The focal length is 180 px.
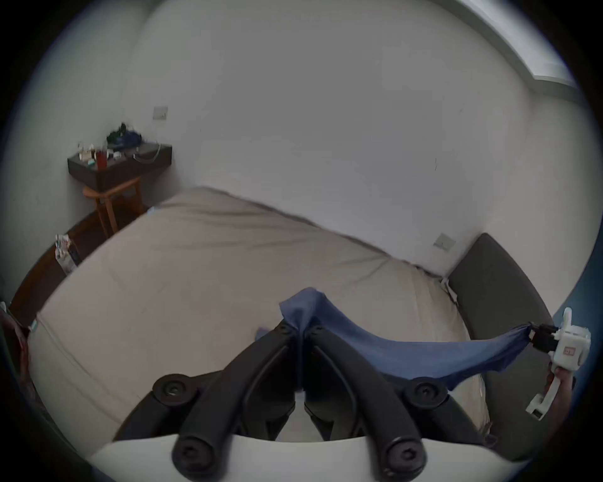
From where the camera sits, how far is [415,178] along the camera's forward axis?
2.625 ft

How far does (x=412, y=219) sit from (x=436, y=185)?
24.9cm

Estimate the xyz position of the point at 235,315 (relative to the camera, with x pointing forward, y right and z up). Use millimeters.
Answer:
(474, -194, -219)

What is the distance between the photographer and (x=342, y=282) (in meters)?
0.73

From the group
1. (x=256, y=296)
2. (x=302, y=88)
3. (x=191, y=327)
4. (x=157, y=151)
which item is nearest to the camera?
(x=191, y=327)

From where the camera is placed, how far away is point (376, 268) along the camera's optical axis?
2.894 feet

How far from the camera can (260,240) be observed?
0.78 m

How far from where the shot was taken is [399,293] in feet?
2.55

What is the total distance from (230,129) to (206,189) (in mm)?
406

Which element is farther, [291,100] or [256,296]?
[291,100]

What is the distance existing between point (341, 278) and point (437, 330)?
0.57 m

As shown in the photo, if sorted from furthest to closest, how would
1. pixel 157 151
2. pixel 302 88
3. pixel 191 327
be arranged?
pixel 157 151 → pixel 302 88 → pixel 191 327

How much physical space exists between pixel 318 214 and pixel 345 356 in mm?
994

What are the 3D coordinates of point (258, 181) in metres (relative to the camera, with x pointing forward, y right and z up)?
(0.983, -0.249, 0.351)

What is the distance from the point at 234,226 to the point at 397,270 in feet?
3.01

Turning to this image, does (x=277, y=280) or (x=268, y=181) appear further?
(x=268, y=181)

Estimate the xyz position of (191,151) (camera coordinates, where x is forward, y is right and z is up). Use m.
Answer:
(0.924, -0.719, 0.590)

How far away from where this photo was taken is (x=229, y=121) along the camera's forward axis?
799 mm

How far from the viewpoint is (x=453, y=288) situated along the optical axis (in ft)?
3.15

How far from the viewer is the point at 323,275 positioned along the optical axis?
731 mm

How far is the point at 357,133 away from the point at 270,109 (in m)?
0.46

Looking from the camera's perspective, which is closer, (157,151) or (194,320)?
(194,320)

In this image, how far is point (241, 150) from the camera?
892 mm
